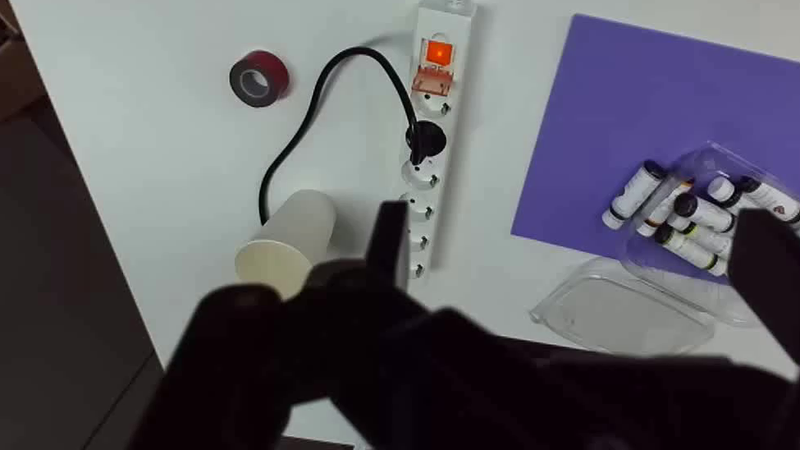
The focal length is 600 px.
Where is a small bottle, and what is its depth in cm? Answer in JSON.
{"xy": [642, 185], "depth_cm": 58.7}
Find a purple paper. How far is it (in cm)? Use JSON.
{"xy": [660, 91], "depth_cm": 55.8}
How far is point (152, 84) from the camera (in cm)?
63.1
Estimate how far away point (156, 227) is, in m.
0.743
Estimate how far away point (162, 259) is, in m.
0.771
